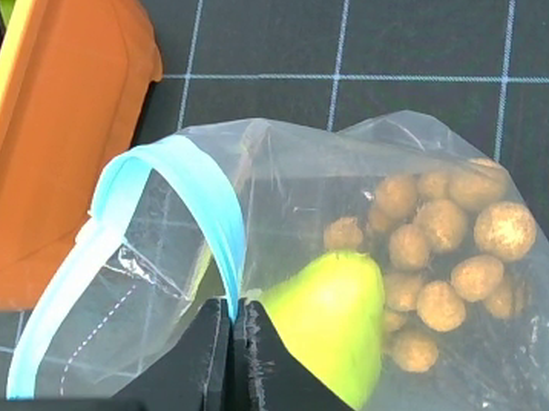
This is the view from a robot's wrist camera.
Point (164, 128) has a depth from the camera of 43.3 cm.
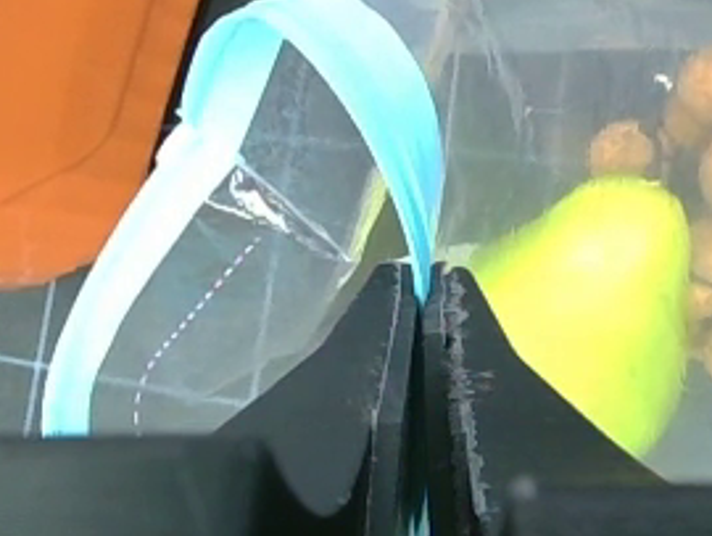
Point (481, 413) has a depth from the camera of 9.1 cm.
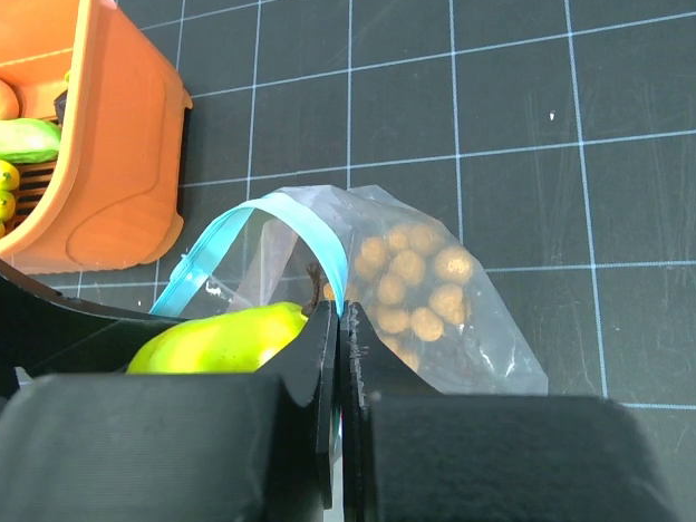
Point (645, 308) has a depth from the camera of 33.9 cm.
